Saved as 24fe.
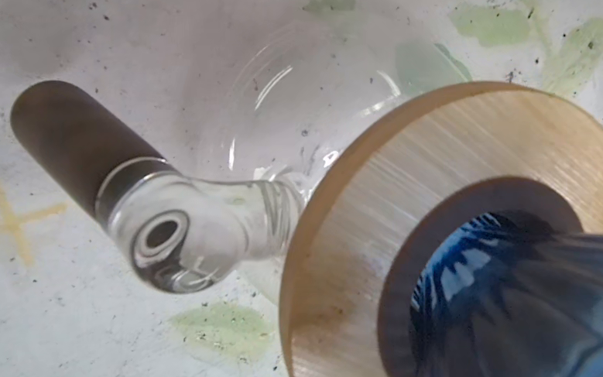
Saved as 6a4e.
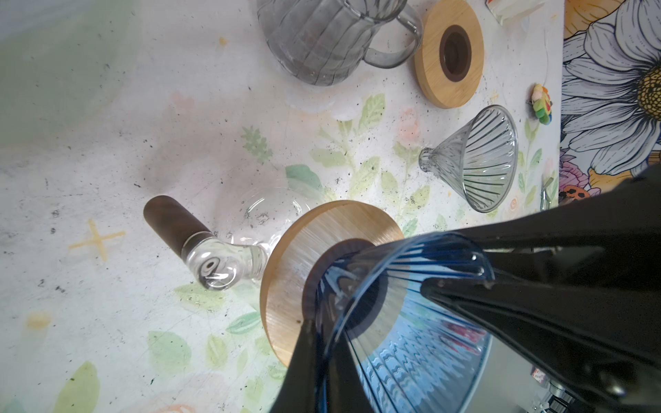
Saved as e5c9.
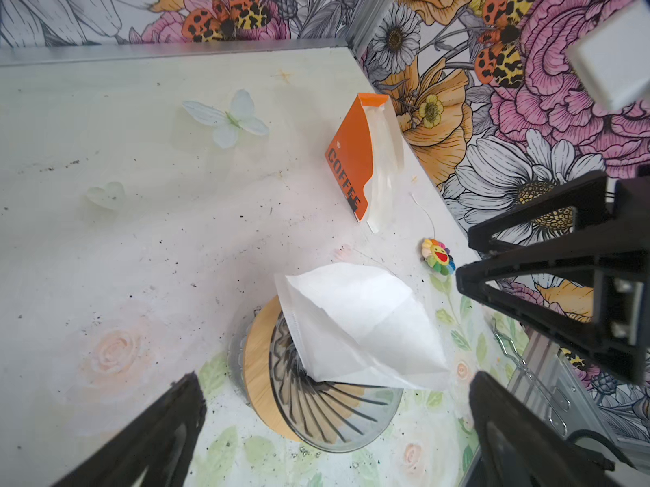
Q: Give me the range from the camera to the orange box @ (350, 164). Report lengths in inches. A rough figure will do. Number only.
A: 16
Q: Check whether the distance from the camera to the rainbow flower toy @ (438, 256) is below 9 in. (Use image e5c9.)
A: No.
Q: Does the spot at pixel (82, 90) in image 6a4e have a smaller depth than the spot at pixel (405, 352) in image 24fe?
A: No.
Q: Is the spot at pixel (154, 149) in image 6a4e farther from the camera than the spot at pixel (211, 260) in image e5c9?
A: No.
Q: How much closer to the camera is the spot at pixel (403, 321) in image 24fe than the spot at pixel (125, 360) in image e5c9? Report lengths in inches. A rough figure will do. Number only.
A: 6
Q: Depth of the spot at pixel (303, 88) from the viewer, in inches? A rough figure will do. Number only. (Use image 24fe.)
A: 9
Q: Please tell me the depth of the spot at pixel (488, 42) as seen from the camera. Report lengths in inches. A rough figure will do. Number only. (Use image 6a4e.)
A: 14
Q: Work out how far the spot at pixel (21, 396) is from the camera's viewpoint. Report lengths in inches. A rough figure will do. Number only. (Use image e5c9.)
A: 10
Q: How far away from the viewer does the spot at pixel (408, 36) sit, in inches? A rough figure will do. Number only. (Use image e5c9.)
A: 22
